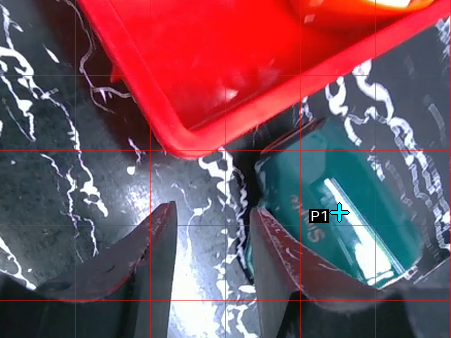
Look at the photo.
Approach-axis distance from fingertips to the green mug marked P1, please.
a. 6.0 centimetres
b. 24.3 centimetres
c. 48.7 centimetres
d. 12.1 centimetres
a.
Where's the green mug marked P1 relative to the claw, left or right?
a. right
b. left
a.
